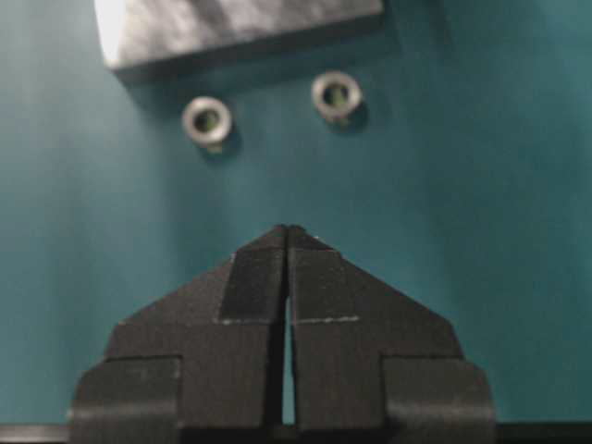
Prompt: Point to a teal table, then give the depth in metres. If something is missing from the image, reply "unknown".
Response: column 482, row 185, 0.315 m

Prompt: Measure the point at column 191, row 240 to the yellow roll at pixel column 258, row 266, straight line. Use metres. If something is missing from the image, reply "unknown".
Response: unknown

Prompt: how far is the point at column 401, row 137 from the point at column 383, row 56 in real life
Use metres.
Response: Just about 0.047 m.

